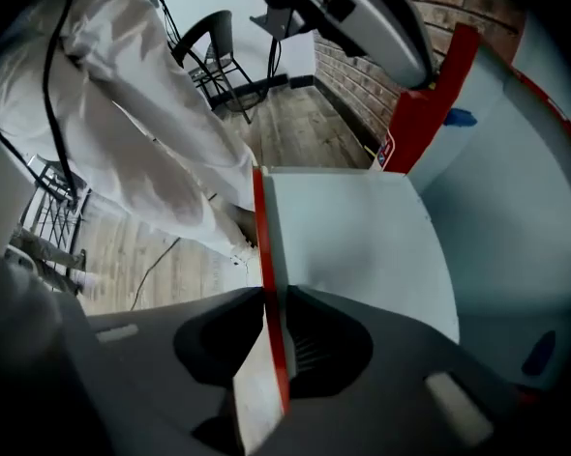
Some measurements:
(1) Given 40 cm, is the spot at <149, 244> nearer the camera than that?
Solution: No.
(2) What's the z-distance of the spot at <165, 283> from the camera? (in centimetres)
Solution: ~52.6 cm.
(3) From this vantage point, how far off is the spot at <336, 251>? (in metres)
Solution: ~0.130 m.
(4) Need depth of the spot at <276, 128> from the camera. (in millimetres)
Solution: ~716 mm.
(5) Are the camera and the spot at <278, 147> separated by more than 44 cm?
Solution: Yes.
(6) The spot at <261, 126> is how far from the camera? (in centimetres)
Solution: ~74.2 cm.
